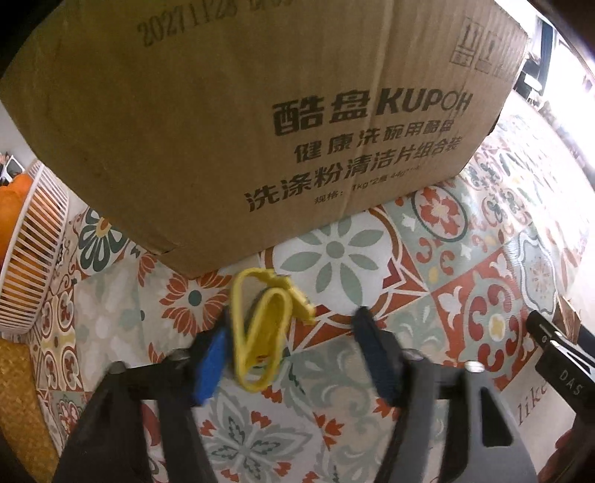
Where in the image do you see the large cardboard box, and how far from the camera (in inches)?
260,112, 2.2 in
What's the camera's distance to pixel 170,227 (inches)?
3.2 in
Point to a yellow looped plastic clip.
260,327
